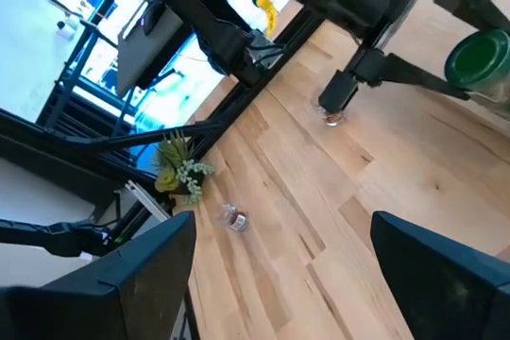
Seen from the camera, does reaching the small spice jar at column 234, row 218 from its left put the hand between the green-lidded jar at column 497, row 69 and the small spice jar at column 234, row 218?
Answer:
no
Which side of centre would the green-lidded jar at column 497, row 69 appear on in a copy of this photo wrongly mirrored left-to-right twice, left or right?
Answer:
right
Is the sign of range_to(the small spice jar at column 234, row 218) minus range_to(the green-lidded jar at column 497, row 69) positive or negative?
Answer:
positive
